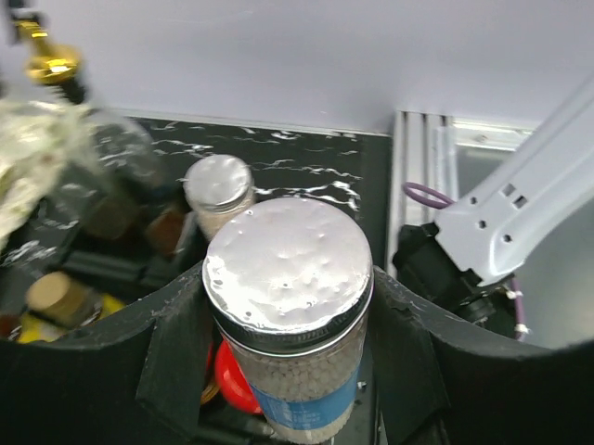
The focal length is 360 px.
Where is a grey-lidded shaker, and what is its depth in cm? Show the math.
Pixel: (288, 269)
Edge pixels: (212, 307), (365, 330)
Span in pixels = sqrt((365 - 212)^2 + (330 - 307)^2) = 155 px
Physical span: about 5.1 cm
Distance = focal length * physical span / span in pixels = 360 * 5.1 / 155 = 11.8 cm
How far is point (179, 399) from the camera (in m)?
0.094
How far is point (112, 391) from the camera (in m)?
0.059
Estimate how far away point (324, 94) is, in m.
0.571
